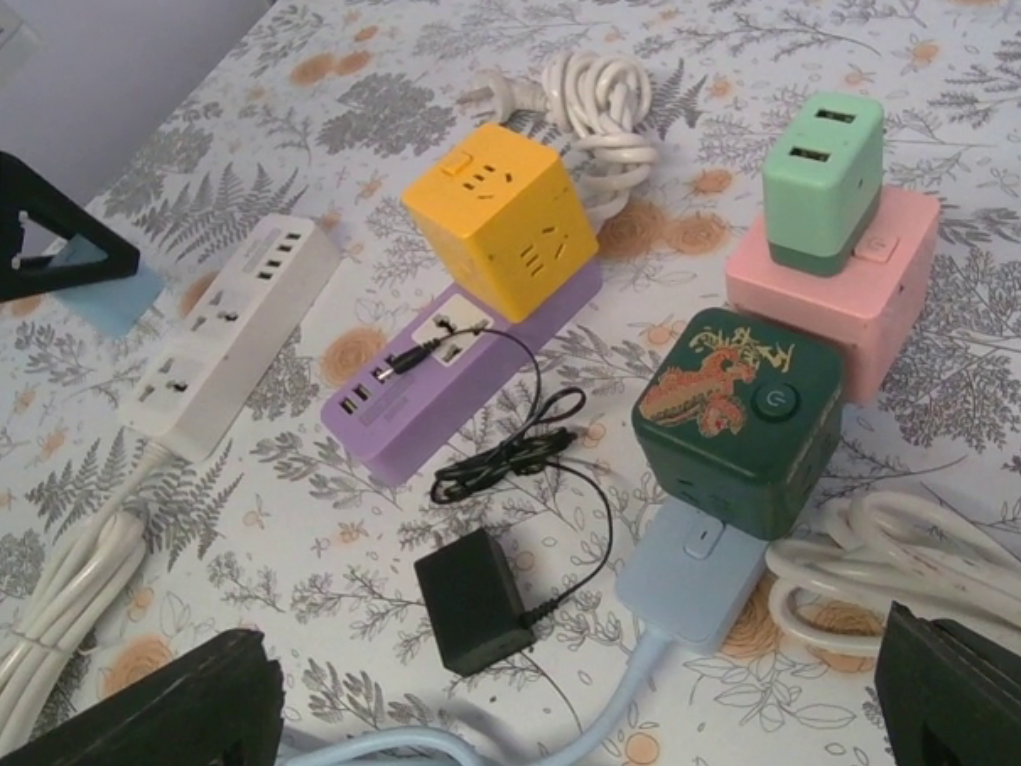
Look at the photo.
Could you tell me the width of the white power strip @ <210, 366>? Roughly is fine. 6 cm
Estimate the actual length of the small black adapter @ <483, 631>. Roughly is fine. 5 cm
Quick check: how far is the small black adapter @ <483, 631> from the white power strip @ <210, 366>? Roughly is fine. 23 cm
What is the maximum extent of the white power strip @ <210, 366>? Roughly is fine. 16 cm
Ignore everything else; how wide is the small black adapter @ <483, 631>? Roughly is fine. 4 cm
